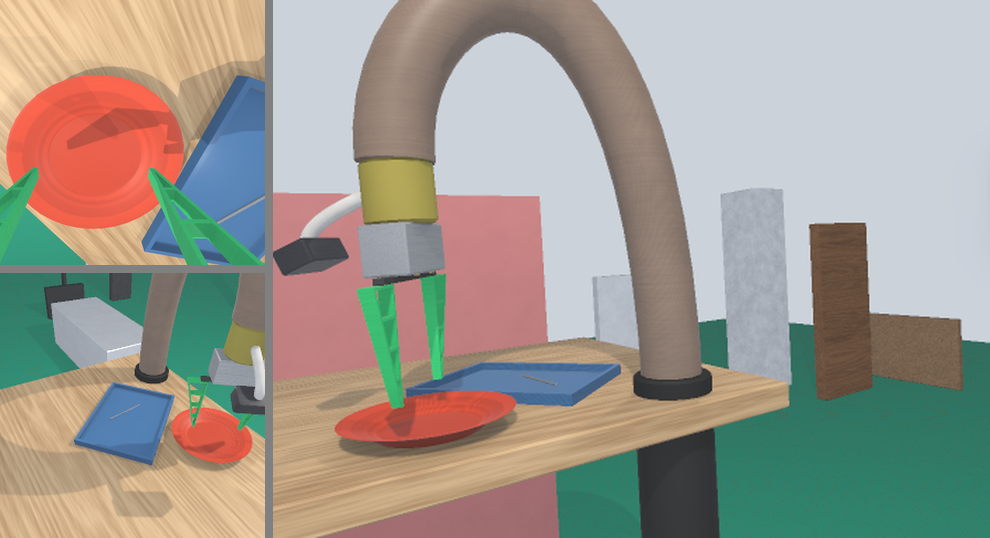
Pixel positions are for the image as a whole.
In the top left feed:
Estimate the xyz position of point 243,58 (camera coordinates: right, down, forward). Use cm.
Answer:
(8.9, -6.2, 17.5)

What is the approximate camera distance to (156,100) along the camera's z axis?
0.500ft

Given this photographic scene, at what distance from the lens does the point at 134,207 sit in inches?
7.74

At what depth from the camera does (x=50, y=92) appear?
0.423 ft

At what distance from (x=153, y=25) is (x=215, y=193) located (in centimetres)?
18.7

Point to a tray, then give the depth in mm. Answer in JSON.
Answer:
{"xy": [252, 169], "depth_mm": 224}

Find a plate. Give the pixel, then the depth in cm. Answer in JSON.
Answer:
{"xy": [95, 150], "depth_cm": 17.1}

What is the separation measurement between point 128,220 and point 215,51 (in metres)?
0.179

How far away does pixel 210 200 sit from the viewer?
0.231m

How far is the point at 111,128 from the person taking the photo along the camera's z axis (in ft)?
0.546

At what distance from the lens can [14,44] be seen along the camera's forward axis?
0.124 m

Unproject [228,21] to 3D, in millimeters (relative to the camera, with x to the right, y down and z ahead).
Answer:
(71, -86, 160)

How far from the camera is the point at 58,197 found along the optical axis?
176 millimetres

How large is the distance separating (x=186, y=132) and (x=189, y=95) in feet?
0.119

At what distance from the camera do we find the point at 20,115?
129 millimetres
